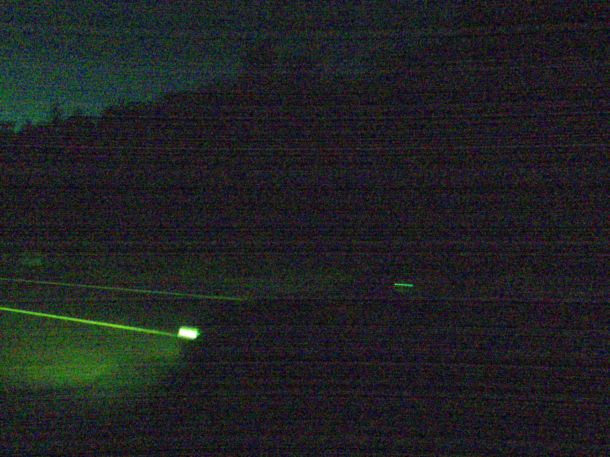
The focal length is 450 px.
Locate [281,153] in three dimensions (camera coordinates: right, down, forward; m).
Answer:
(-1.36, -4.11, 25.62)

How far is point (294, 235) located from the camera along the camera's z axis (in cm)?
1921

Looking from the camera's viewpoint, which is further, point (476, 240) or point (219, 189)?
point (219, 189)

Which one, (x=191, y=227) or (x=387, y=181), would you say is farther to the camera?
(x=191, y=227)

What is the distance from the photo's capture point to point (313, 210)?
19006 millimetres

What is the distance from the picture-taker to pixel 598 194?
1536cm

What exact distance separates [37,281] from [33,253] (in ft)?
27.2

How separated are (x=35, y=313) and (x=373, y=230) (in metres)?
12.2

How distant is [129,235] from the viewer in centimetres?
2403

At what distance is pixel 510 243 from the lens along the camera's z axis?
49.5 feet

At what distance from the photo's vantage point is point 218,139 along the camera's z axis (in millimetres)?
35730

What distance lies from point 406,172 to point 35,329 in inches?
586

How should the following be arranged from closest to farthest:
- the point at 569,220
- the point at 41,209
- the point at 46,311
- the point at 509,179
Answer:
the point at 46,311 → the point at 569,220 → the point at 509,179 → the point at 41,209

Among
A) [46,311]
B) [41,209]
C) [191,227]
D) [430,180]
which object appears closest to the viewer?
[46,311]

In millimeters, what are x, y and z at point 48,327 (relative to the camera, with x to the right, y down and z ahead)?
(-4539, 1686, 7727)

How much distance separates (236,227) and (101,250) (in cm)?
764

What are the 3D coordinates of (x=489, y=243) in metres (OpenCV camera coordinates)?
(6.27, 0.50, 15.50)

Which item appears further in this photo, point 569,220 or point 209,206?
point 209,206

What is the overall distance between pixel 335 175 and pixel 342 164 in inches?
25.0

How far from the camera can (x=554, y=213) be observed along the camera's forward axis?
50.8 ft

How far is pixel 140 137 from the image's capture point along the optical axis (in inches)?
1766

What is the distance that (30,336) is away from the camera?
272 inches

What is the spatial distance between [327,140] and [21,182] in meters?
30.6
